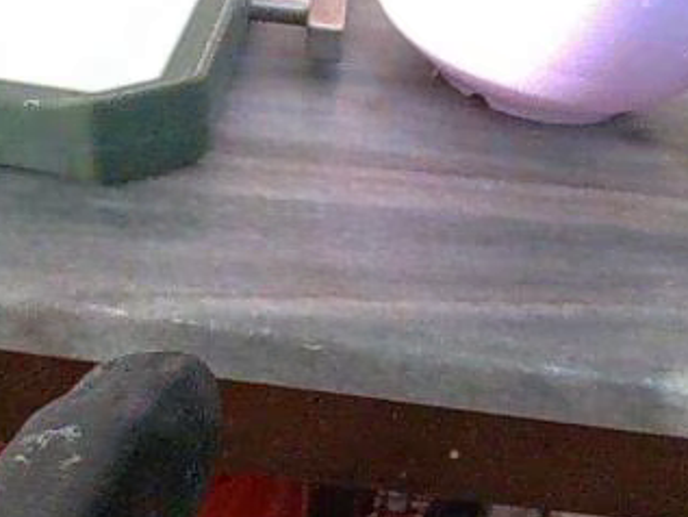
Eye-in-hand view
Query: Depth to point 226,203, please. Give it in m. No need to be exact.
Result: about 0.22 m
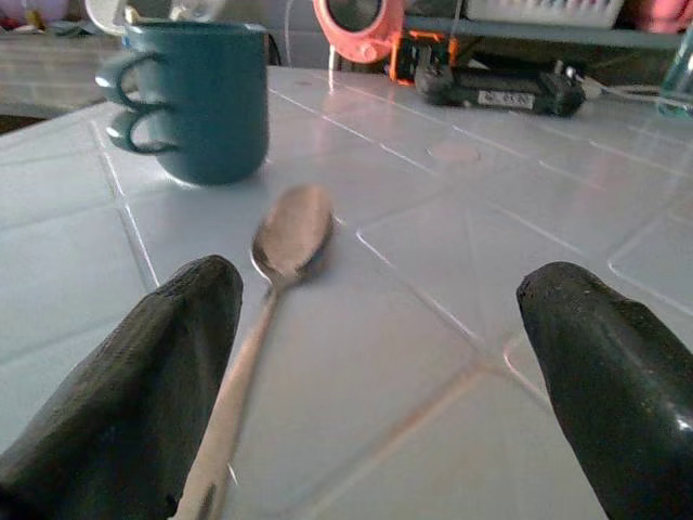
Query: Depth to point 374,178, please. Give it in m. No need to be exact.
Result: about 0.31 m
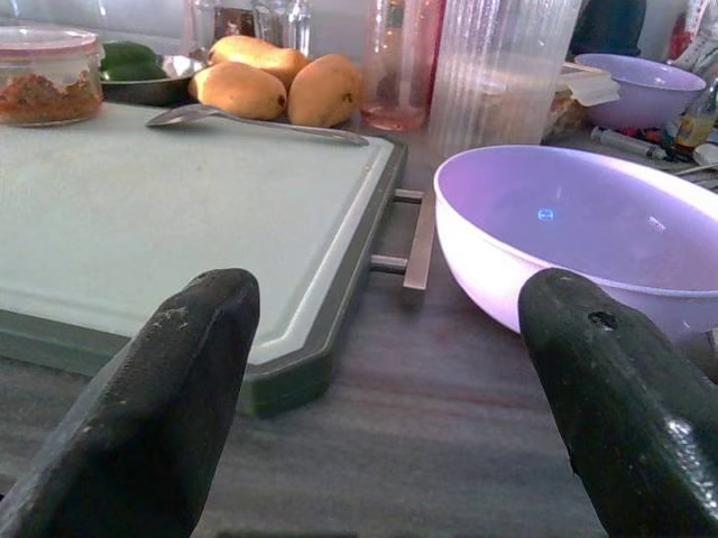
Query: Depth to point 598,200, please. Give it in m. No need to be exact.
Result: about 0.25 m
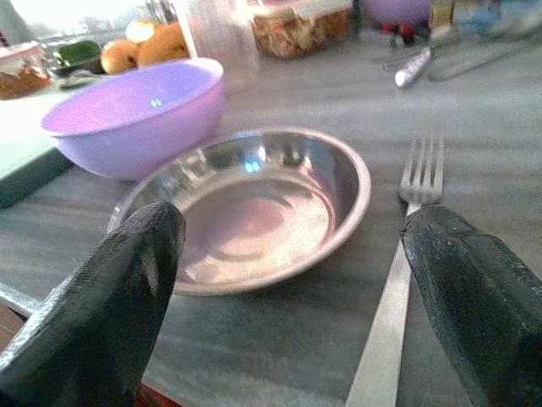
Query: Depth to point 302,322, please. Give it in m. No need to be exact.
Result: about 0.15 m
